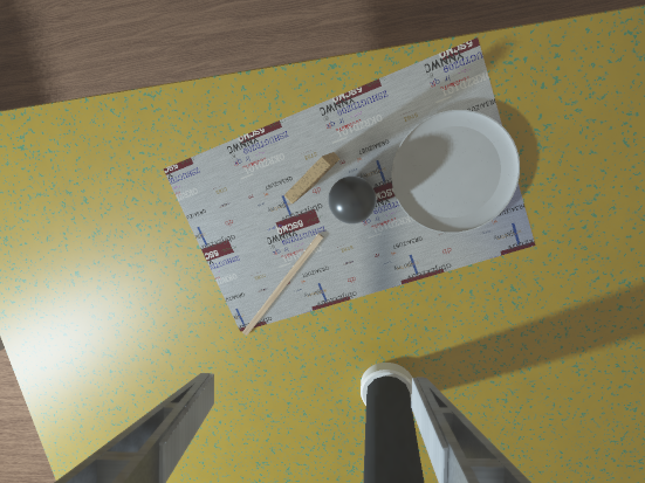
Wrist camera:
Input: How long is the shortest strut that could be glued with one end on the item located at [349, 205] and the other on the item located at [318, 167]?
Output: 1.9 centimetres
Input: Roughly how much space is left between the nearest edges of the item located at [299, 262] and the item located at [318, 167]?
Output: 6.8 centimetres
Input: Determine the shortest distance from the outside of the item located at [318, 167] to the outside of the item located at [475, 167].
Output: 7.5 centimetres
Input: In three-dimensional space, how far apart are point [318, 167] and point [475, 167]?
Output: 22.9 centimetres
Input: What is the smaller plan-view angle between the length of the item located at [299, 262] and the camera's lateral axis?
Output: 54 deg
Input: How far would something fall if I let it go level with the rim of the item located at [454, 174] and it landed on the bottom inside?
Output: 1.0 centimetres
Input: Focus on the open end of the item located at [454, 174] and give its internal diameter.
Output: 16.7 centimetres
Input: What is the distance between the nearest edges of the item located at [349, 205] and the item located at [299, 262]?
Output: 5.1 centimetres
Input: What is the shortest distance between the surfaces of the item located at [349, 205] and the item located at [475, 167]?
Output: 2.9 centimetres
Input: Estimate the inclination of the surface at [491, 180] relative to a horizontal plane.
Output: 0 deg
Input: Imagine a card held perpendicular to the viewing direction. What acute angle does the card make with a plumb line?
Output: 70 deg
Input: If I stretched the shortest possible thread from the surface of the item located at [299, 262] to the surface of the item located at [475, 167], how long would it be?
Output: 12.5 centimetres
